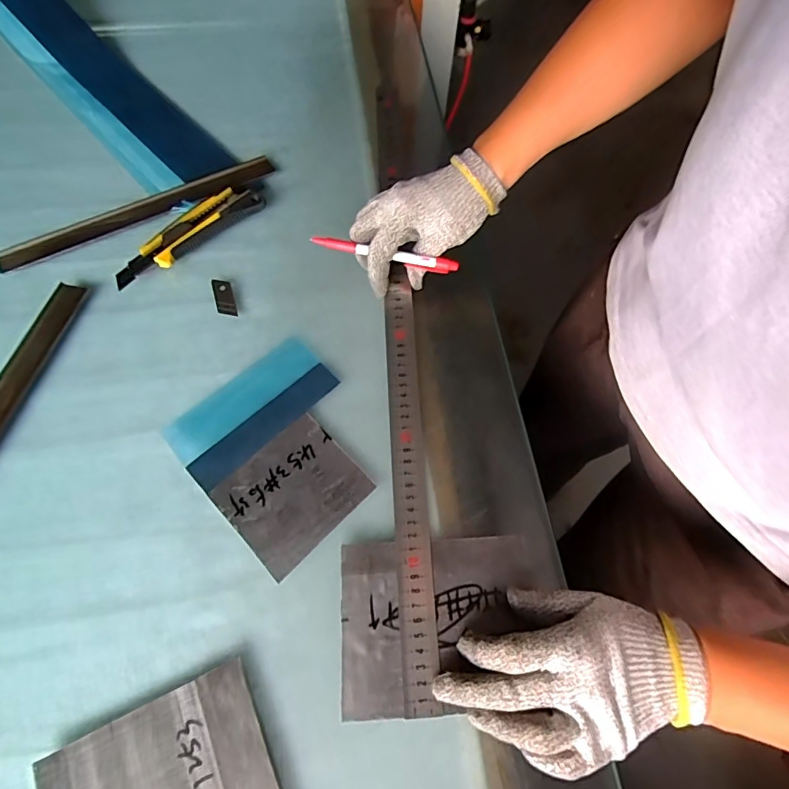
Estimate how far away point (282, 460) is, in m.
0.40
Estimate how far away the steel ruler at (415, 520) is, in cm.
38.8
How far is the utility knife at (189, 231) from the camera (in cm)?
48.2
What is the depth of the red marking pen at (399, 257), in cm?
43.2
